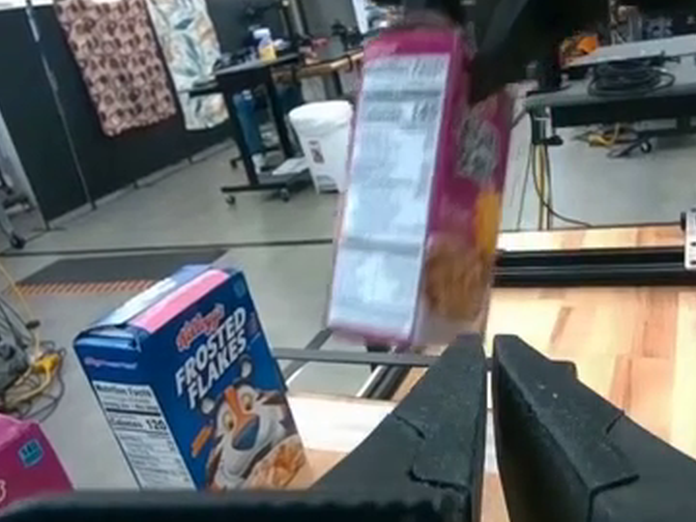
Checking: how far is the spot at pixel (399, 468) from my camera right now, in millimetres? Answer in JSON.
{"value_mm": 62}
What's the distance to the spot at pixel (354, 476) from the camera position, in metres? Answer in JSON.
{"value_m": 0.061}
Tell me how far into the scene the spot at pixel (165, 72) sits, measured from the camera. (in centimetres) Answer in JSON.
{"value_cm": 574.0}
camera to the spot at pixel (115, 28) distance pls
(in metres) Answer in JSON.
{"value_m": 5.402}
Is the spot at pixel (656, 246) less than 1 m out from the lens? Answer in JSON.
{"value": true}
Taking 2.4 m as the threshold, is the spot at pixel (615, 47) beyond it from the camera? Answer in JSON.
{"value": false}
